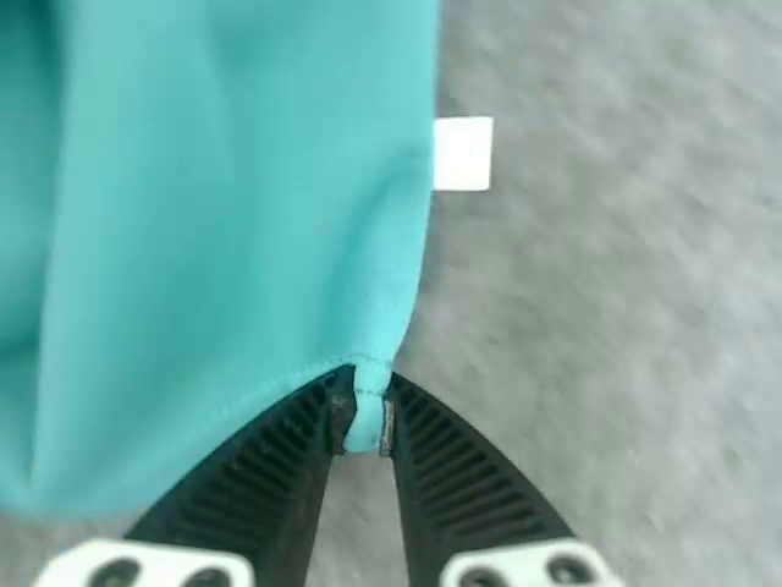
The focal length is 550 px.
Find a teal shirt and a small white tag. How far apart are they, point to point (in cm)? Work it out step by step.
Teal shirt: pixel (209, 221), depth ≈ 11.3 cm
Small white tag: pixel (461, 152), depth ≈ 12.0 cm
Gap in the image plane ≈ 5.5 cm
Depth gap = 12.0 - 11.3 = 0.7 cm
Total distance = √(gap in the image plane² + depth gap²) = √(5.5² + 0.7²) = 5.5 cm
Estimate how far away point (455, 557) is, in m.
0.078
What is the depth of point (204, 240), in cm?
11.4
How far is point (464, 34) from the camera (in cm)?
11.2
